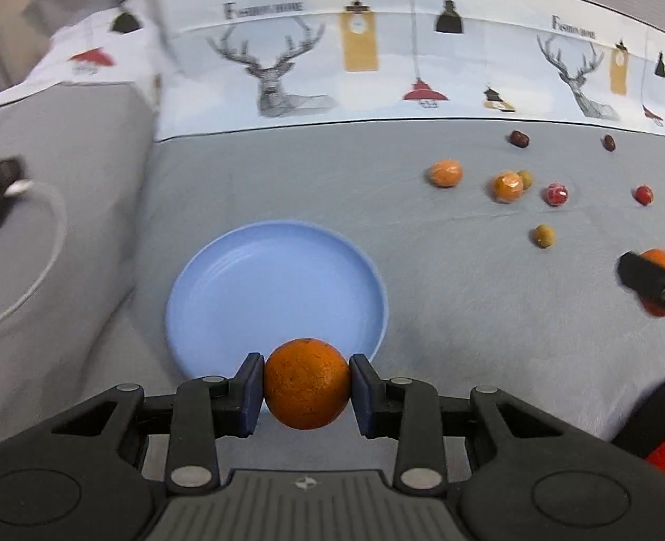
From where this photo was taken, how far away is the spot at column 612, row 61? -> Estimated at 60.8 centimeters.
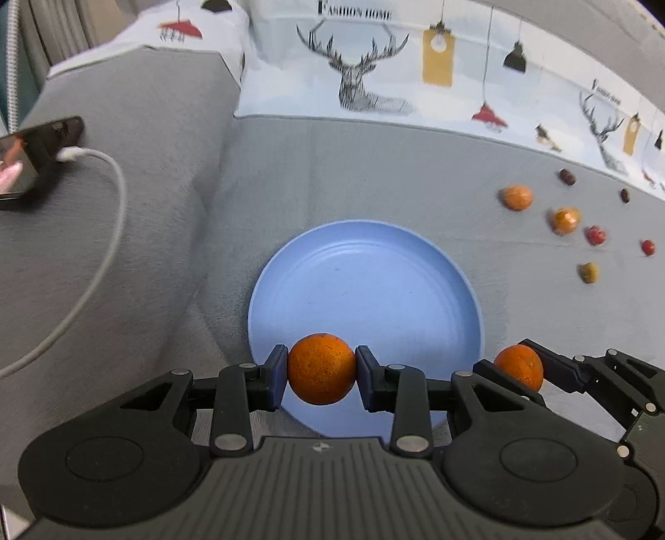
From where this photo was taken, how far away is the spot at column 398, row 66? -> Estimated at 43.3 centimeters.
